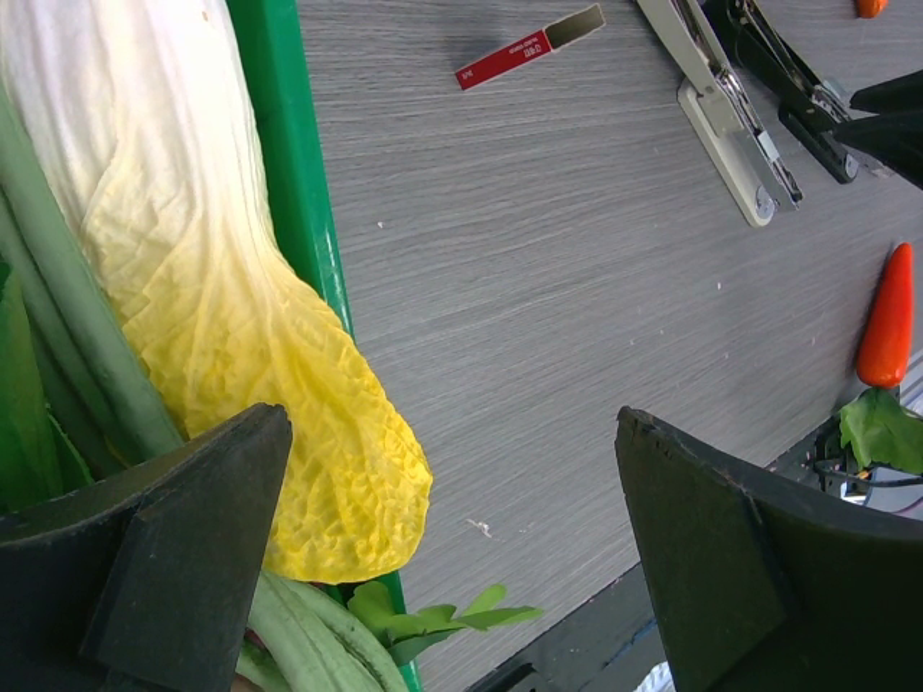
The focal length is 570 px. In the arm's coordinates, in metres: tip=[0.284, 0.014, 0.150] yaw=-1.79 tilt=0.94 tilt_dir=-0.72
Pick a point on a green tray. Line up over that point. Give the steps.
Green tray: pixel (267, 28)
Going straight down, the gripper lands at: (378, 395)
Offset right in the picture ≈ -0.024 m
Offset up in the picture ≈ 0.121 m
Picture right, in the arm's axes = (cos(yaw), sin(yaw)) = (cos(-1.79), sin(-1.79)) = (-0.217, -0.976)
Picture up, in the arm's axes = (-sin(yaw), cos(yaw)) = (0.976, -0.217)
Move = offset right × picture right + offset up × picture up = -0.024 × (-0.217, -0.976) + 0.121 × (0.976, -0.217) = (0.123, -0.003) m
Target = tip + move = (0.284, 0.014) + (0.123, -0.003) = (0.407, 0.011) m
Length of the move = √(0.123² + (-0.003)²) = 0.123 m
Lined up before moving (within 0.02 m)? 0.123 ≥ 0.02, so no
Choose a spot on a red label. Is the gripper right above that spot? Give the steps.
Red label: pixel (534, 46)
Going straight down, the gripper lands at: (378, 395)
Offset right in the picture ≈ 0.094 m
Offset up in the picture ≈ 0.143 m
Picture right, in the arm's axes = (cos(yaw), sin(yaw)) = (cos(-1.79), sin(-1.79)) = (-0.217, -0.976)
Picture up, in the arm's axes = (-sin(yaw), cos(yaw)) = (0.976, -0.217)
Move = offset right × picture right + offset up × picture up = 0.094 × (-0.217, -0.976) + 0.143 × (0.976, -0.217) = (0.119, -0.123) m
Target = tip + move = (0.284, 0.014) + (0.119, -0.123) = (0.403, -0.109) m
Length of the move = √(0.119² + (-0.123)²) = 0.171 m
Lined up (within 0.02 m)? 0.171 ≥ 0.02, so no
